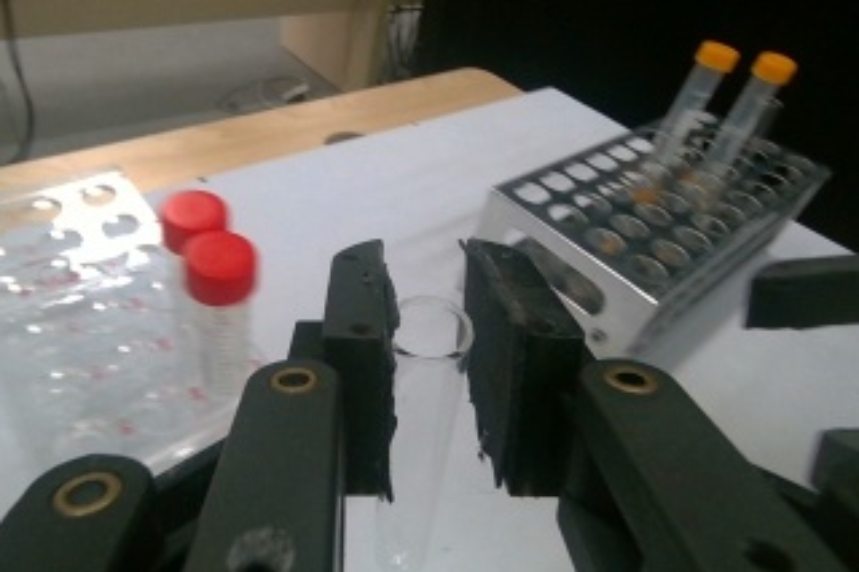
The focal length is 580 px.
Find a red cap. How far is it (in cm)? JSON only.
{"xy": [221, 259], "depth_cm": 16.0}
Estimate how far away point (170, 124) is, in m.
1.732
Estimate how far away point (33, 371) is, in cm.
19.3
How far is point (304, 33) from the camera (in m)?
2.156
